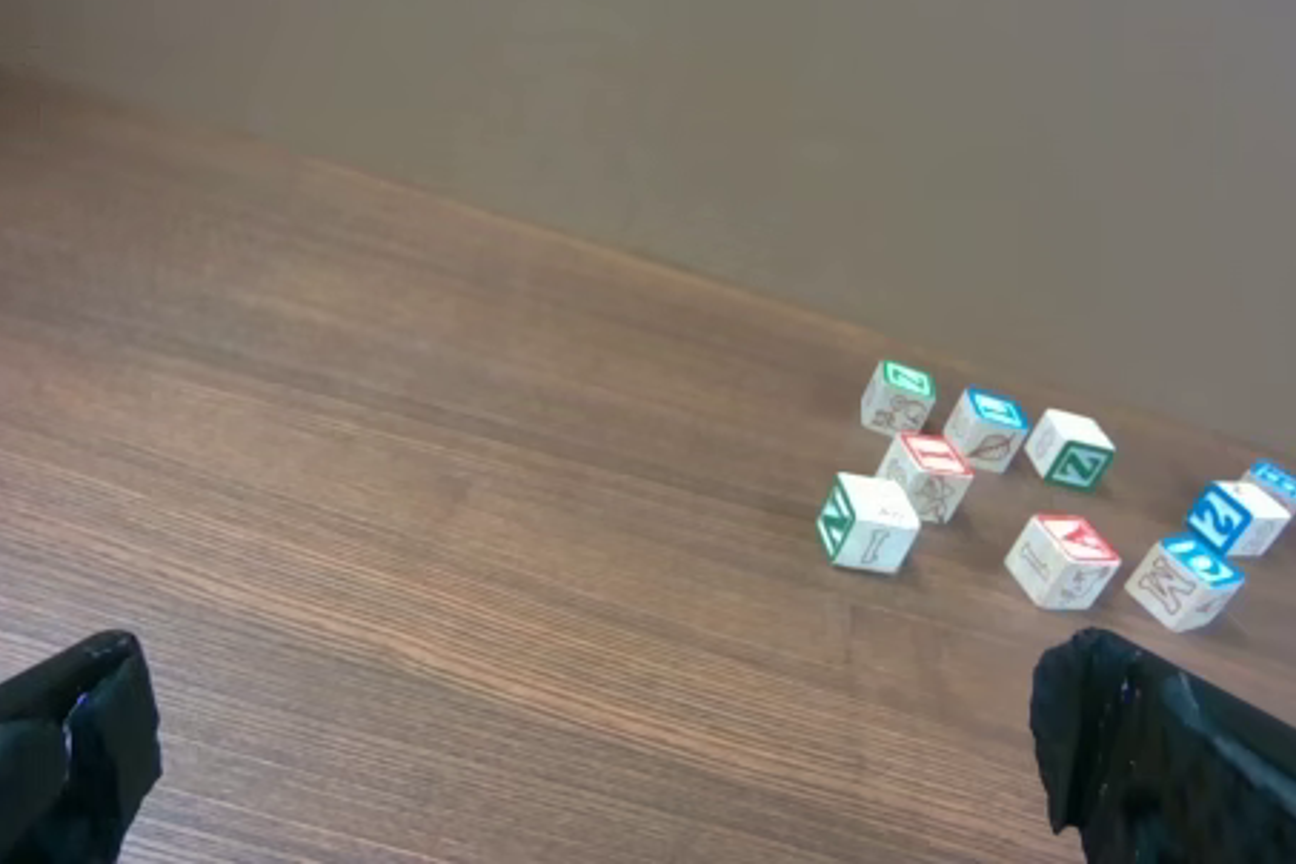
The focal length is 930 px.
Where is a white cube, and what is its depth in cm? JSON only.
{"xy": [1062, 562], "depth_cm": 40.6}
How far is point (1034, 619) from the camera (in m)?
0.403
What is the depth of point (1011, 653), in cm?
38.0
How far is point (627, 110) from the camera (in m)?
0.594
